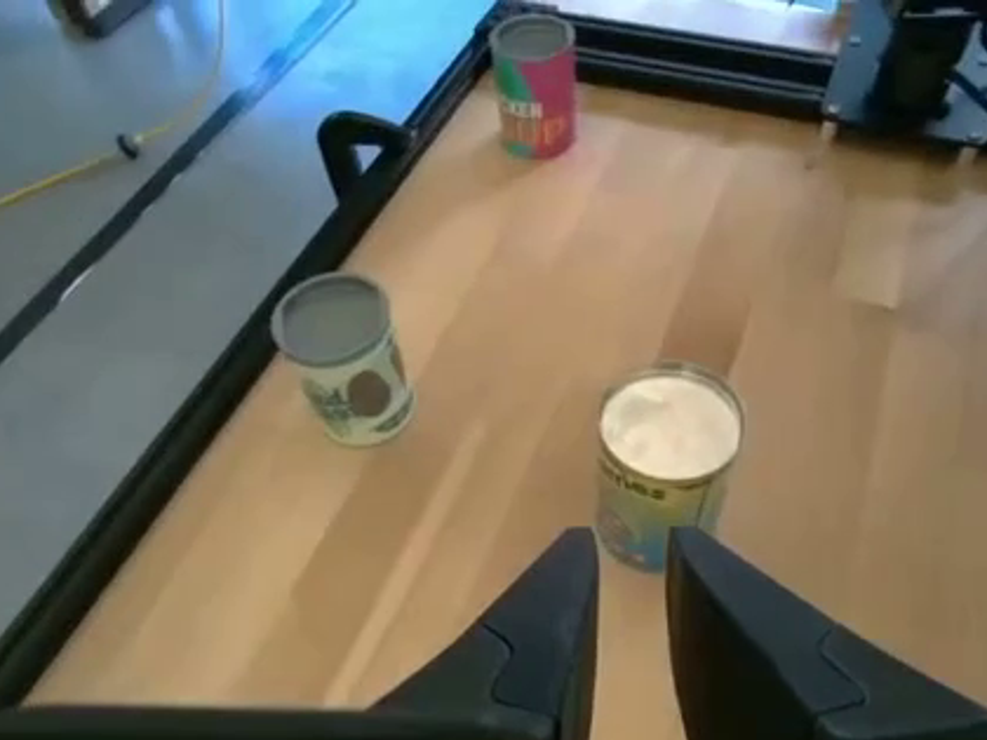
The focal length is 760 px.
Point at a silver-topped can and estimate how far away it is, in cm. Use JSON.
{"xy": [332, 325], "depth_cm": 42.1}
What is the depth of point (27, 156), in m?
2.163
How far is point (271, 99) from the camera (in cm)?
227.7
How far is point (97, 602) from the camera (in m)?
0.417
